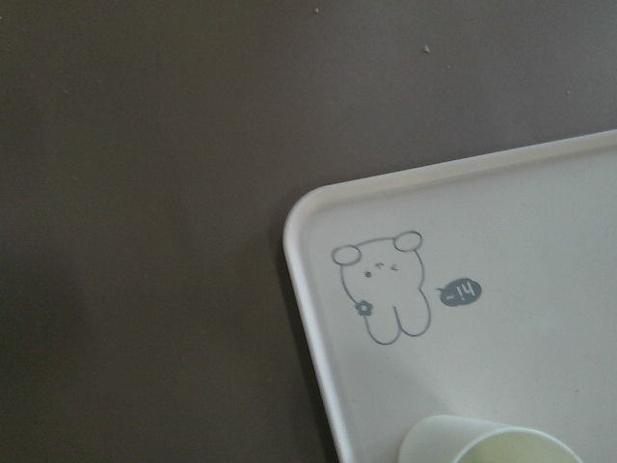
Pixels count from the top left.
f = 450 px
Report the depth value at the spot at (492, 232). Measure in cm. 29.2 centimetres
Camera distance of the spot at (119, 58) (cm)? 28.8 centimetres
I need the actual distance from the spot at (119, 58) to the spot at (492, 232), not the on-screen one. Measure in cm. 26.6 centimetres
What's the range from the camera to the spot at (129, 345) (cm)? 25.7 centimetres
What distance is the spot at (155, 204) from the camera at (cm)? 27.3 centimetres
